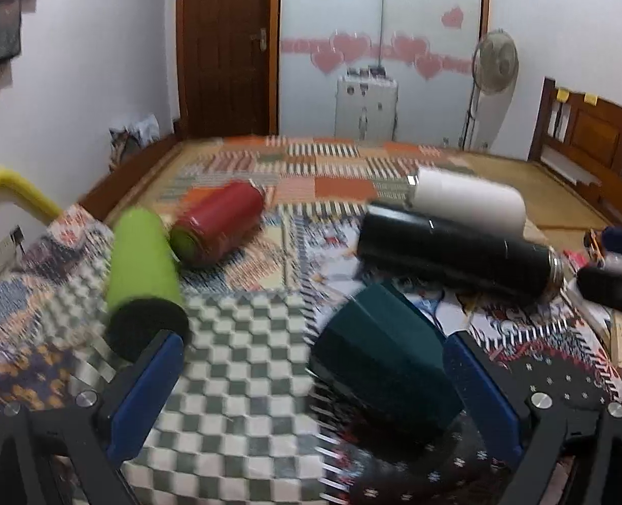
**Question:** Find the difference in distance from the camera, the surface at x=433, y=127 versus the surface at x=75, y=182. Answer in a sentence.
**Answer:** The camera's distance to the surface at x=433, y=127 is greater than its distance to the surface at x=75, y=182 by 846 mm.

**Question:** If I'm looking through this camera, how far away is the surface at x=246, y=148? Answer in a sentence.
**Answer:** By my estimate, the surface at x=246, y=148 is 1247 mm from the camera.

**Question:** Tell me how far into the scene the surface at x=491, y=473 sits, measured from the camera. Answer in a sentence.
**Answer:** Seen from the camera, the surface at x=491, y=473 lies at a depth of 136 mm.

